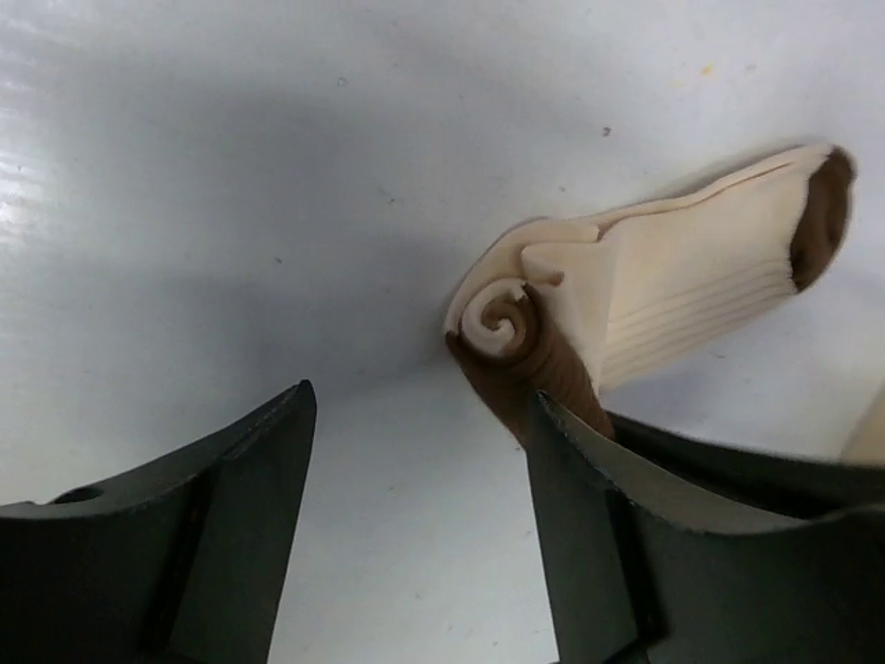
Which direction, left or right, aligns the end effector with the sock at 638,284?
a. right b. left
a.
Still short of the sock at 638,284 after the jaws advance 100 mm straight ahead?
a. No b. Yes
a.
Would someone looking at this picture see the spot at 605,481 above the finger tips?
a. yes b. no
b.
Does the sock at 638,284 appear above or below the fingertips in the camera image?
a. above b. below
a.
